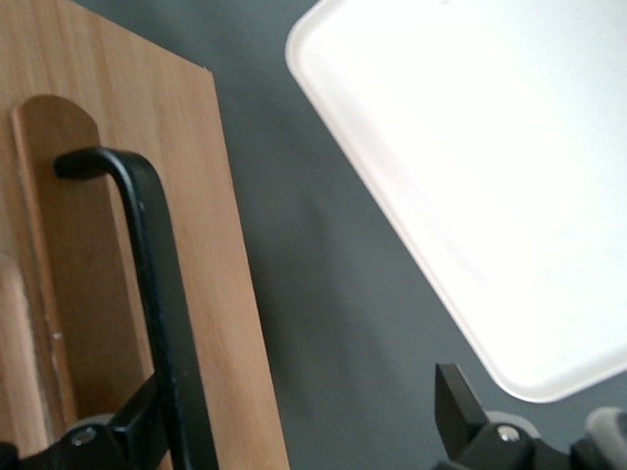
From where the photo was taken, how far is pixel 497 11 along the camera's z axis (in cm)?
32.0

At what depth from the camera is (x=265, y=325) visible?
43.1 cm

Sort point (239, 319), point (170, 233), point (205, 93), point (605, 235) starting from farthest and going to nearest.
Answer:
point (605, 235)
point (205, 93)
point (239, 319)
point (170, 233)

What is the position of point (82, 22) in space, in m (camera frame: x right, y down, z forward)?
(-0.098, -0.090, 0.181)

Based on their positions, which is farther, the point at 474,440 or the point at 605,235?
the point at 605,235

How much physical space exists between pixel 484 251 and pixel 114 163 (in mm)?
295

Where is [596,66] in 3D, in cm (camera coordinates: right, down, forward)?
(20.8, -12.4, 29.9)

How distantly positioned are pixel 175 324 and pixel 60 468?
0.041m

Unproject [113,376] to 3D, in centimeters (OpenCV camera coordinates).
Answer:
(-6.8, 4.8, 14.7)

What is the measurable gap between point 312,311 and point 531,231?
8.08 inches

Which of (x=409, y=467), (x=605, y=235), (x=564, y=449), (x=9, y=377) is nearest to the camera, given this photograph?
(x=9, y=377)

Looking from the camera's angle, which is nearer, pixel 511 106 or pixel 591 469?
pixel 591 469

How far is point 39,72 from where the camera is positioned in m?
0.158

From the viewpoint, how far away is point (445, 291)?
35.8 cm

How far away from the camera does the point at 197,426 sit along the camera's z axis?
12.1 centimetres

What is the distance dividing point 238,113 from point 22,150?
0.965ft

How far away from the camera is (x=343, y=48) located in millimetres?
370

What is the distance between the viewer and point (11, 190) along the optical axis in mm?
138

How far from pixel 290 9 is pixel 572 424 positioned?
42.7 cm

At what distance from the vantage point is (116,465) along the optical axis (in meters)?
0.090

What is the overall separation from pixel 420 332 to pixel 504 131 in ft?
0.598

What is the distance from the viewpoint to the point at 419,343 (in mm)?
372

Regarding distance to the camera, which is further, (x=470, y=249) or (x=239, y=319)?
(x=470, y=249)
